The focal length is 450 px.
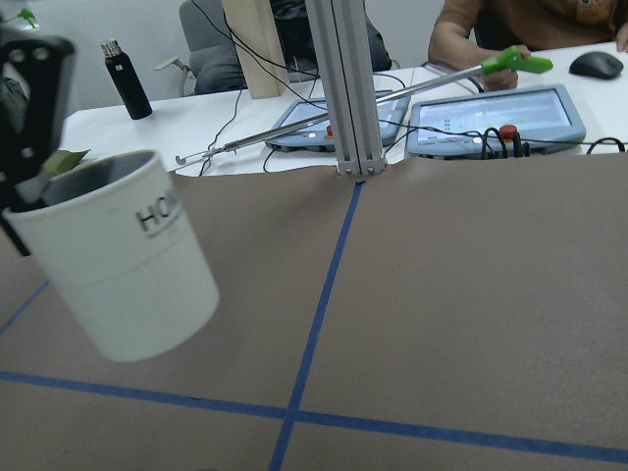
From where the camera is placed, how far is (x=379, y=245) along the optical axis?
1.736 ft

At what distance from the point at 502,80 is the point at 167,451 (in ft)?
3.032

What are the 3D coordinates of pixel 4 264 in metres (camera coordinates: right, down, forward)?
(-0.463, 0.045, 0.673)

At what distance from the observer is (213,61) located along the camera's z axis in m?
1.507

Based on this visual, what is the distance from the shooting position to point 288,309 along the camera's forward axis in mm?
480

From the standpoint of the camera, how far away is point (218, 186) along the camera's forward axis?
0.723 meters

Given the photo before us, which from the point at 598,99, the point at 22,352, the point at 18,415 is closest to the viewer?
the point at 18,415

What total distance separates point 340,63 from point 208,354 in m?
0.373

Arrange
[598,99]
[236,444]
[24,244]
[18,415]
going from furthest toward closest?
[598,99]
[18,415]
[236,444]
[24,244]

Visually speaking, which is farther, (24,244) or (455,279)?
(455,279)

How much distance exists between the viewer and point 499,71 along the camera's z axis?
93.4cm

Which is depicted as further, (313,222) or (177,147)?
(177,147)

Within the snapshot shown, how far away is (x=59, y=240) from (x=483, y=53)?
3.541 feet

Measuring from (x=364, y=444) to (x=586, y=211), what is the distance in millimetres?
356

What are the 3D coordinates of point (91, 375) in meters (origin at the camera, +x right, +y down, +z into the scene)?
(-0.229, 0.145, 0.464)

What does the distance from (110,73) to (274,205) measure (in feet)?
3.132

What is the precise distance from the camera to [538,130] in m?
0.792

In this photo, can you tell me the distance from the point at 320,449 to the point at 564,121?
0.725m

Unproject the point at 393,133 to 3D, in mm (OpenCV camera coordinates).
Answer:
(156, -199, 902)

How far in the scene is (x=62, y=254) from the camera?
27.4cm

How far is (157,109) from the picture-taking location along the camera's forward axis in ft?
4.687

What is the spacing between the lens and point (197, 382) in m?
0.429

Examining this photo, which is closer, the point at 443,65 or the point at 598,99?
the point at 598,99
